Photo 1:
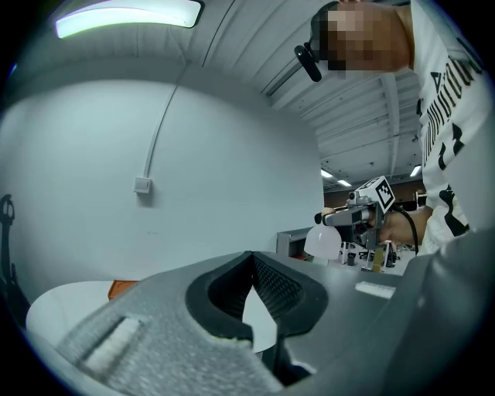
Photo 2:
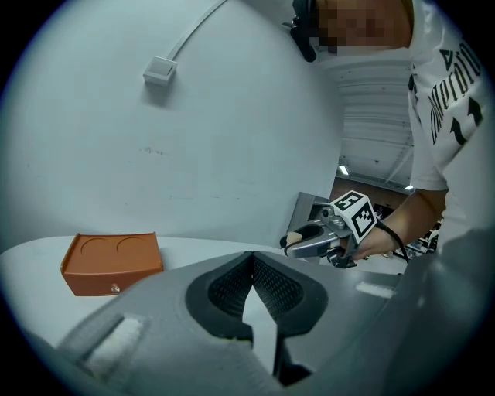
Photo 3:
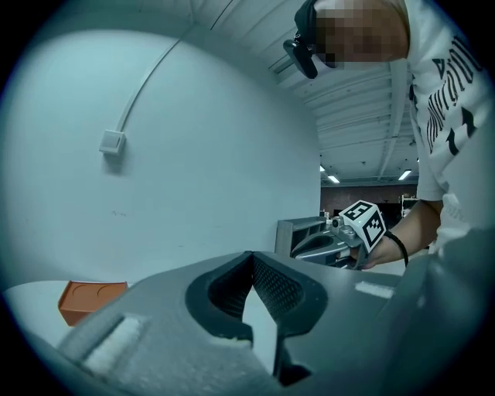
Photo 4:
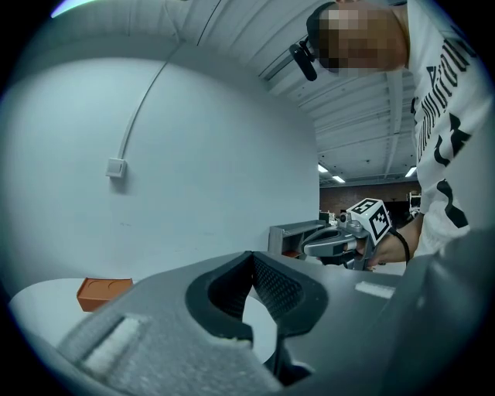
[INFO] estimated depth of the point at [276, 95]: 103.4 cm.
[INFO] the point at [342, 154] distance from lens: 251.6 cm.
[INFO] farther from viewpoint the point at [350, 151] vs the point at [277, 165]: The point at [350, 151].
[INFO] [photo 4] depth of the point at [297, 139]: 123.4 cm.
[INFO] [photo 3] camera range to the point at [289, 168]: 101.4 cm.
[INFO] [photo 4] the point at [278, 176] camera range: 102.3 cm.
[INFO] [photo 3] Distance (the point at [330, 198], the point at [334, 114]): 473.6 cm.
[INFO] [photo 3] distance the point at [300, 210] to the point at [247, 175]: 74.5 cm.
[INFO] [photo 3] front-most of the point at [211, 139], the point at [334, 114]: The point at [211, 139].
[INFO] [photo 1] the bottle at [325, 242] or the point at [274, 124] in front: The bottle at [325, 242].
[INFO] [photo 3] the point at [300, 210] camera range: 114.8 cm.
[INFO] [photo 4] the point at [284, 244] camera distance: 103.0 cm.
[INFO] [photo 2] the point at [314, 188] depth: 110.8 cm.
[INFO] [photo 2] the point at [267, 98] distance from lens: 50.3 cm.
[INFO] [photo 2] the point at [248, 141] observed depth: 52.2 cm.
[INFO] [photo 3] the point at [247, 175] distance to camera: 72.4 cm.
